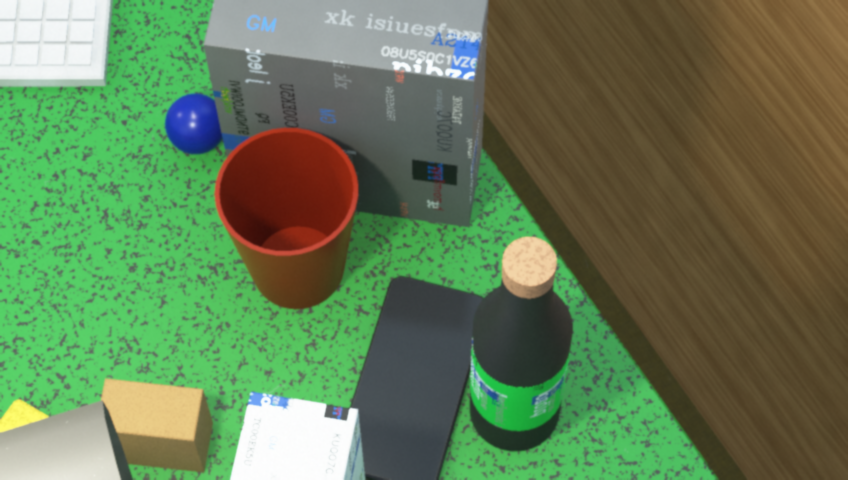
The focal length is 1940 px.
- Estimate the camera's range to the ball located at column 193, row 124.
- About 133 centimeters.
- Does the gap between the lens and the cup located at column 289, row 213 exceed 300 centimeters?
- No.
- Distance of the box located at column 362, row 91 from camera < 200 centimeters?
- Yes.
